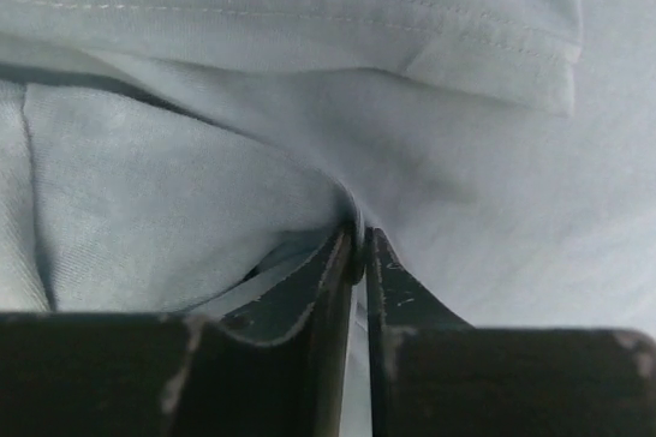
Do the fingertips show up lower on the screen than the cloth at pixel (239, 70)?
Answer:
Yes.
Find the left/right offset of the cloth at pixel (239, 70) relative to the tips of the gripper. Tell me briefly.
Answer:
2.9 centimetres left or so.
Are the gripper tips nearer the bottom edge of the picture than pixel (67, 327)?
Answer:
No.
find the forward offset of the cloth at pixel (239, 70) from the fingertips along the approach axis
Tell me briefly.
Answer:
About 1.5 centimetres.
